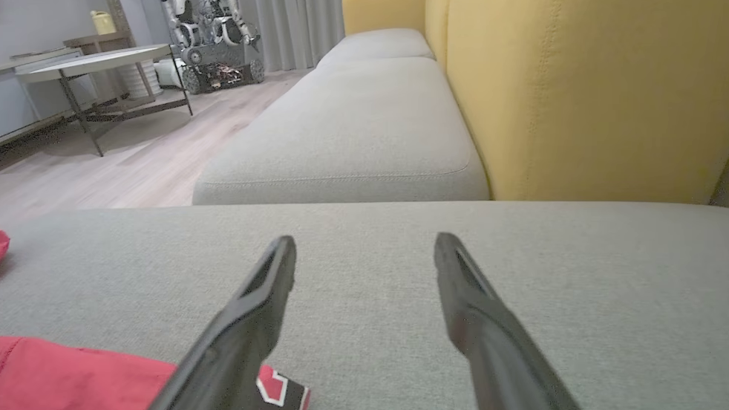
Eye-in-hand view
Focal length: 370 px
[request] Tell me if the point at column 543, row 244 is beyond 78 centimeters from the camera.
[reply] no
